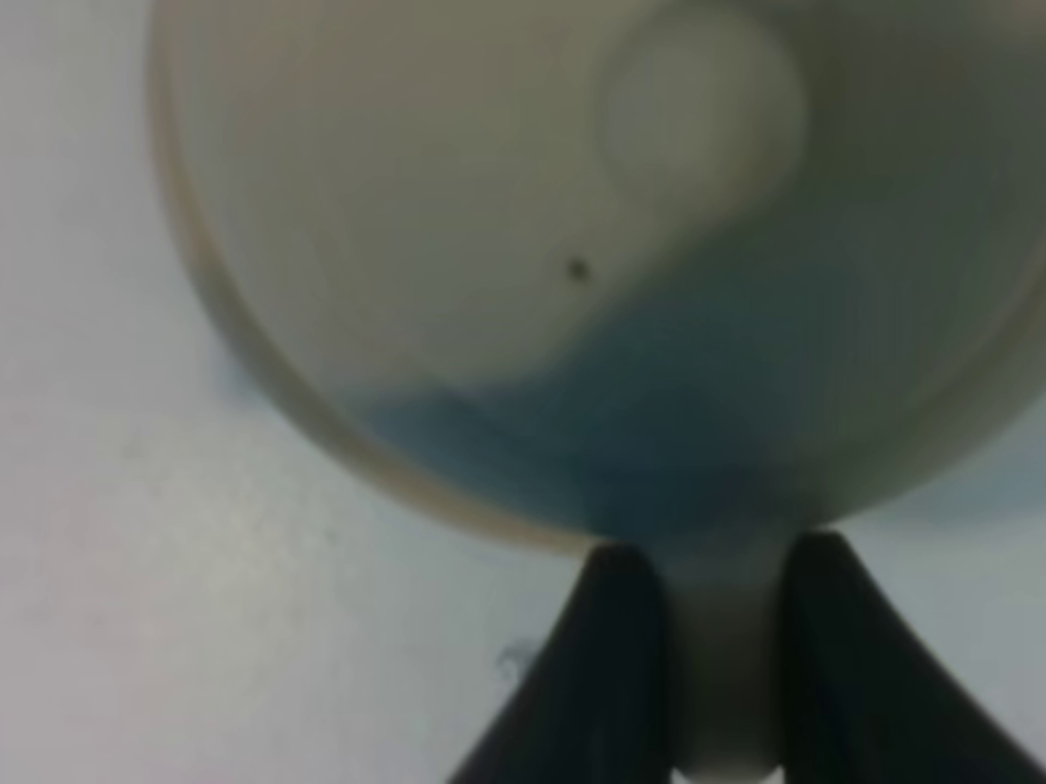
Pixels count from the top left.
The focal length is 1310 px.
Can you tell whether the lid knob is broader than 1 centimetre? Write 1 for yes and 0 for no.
1
